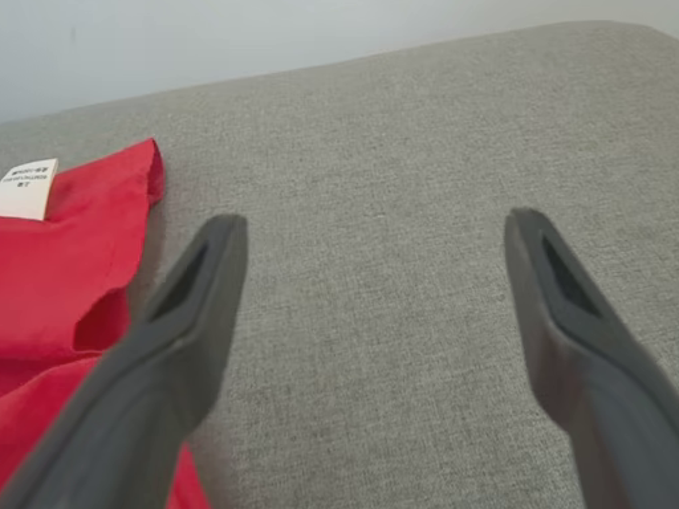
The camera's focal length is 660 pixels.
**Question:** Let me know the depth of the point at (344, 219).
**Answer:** 29.0 centimeters

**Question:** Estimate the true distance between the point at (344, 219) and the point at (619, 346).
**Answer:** 21.6 centimeters

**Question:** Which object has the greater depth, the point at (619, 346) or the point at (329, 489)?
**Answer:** the point at (329, 489)

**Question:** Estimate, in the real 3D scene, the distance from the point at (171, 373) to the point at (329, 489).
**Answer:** 14.2 centimeters

